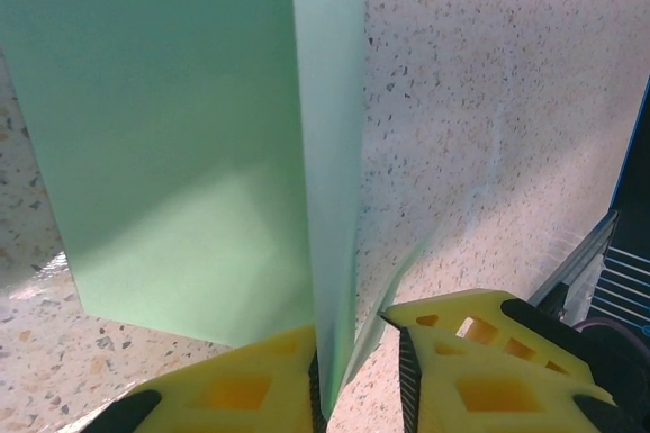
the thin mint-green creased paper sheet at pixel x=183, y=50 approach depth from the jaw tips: 3 centimeters
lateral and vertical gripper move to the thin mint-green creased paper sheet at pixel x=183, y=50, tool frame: left 4 centimeters, up 5 centimeters
